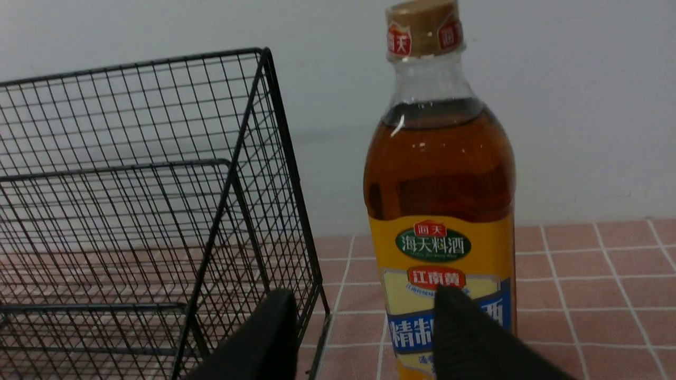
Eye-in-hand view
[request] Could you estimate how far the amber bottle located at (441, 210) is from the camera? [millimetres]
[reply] approximately 251 mm
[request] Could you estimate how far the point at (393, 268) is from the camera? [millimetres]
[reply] approximately 283 mm
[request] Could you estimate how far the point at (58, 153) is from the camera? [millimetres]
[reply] approximately 559 mm
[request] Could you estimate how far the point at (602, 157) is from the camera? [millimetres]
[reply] approximately 494 mm
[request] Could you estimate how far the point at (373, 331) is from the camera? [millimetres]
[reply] approximately 436 mm
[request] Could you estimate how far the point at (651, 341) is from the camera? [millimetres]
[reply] approximately 381 mm
